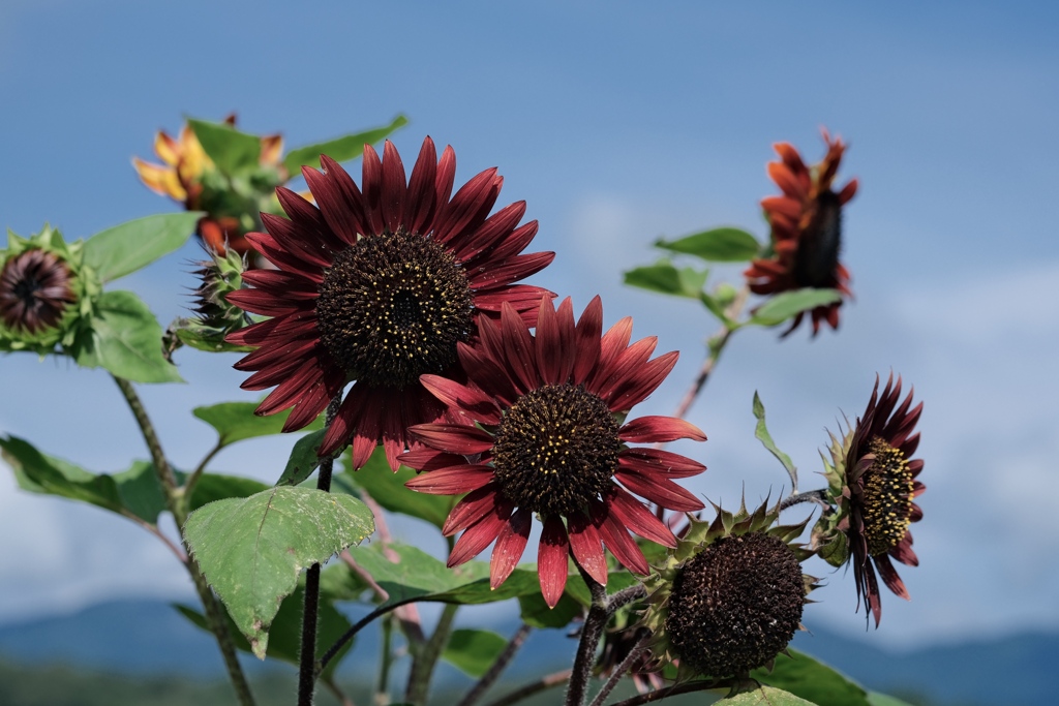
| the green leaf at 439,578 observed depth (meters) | 0.676 |
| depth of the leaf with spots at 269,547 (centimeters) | 50.2 |
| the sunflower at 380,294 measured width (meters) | 0.114 |
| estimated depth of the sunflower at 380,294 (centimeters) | 55.6 |
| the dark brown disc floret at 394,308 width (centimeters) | 5.2 |
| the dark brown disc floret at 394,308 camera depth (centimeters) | 55.6 |
